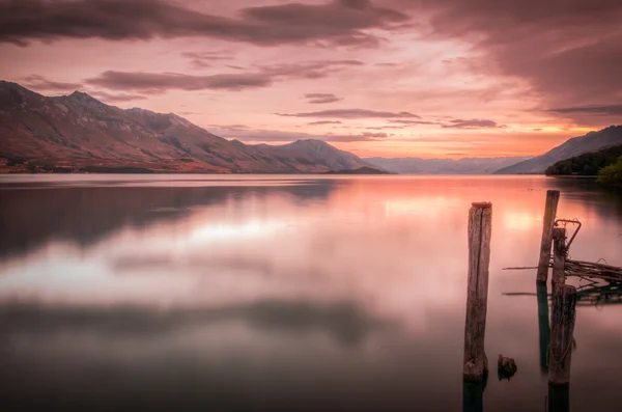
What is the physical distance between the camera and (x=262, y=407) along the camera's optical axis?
9562mm

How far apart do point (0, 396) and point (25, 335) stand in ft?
13.7

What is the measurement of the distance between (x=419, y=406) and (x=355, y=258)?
1774cm

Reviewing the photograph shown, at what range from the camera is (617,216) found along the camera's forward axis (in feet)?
153

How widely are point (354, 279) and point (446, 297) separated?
468 cm

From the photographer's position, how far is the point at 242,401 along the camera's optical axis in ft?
32.1

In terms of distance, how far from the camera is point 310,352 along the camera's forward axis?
1247 centimetres

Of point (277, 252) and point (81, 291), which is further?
point (277, 252)

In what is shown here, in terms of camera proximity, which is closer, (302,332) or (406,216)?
(302,332)

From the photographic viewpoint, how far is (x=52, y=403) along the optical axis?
9531mm

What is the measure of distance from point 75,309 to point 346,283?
36.7ft

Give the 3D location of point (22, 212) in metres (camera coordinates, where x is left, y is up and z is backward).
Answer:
(32.13, -0.69, -49.69)

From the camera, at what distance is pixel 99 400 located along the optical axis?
966 centimetres

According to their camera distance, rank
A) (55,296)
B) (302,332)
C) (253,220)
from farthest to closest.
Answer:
(253,220)
(55,296)
(302,332)

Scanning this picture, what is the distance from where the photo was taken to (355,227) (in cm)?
4297

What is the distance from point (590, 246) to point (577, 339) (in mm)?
20639

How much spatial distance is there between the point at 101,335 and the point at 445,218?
43.4m

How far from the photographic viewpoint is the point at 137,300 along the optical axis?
1748 centimetres

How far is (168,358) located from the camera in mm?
11812

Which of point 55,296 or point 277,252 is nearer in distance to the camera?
point 55,296

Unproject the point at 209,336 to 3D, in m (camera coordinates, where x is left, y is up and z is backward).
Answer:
(3.05, -3.94, -13.45)

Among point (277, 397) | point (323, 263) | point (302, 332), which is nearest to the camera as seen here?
point (277, 397)

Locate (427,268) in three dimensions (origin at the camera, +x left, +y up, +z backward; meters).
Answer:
(-6.39, -3.41, -24.47)
